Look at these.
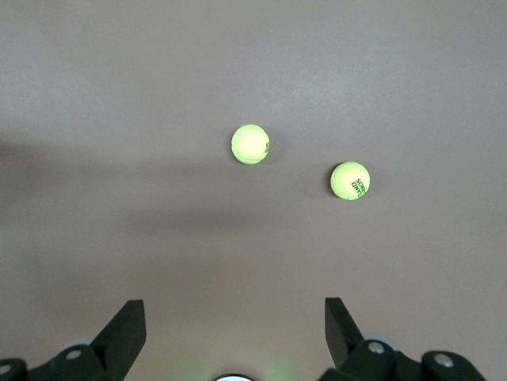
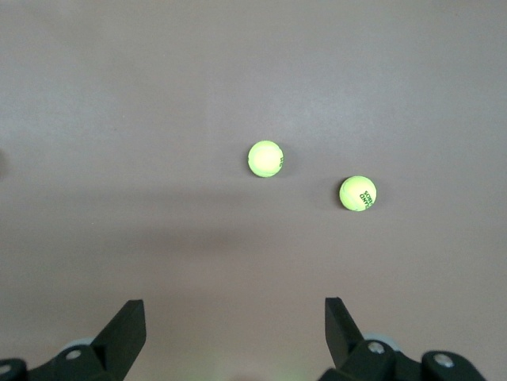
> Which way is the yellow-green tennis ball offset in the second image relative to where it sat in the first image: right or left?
left
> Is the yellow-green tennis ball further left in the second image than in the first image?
yes
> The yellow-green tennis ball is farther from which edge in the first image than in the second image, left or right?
left
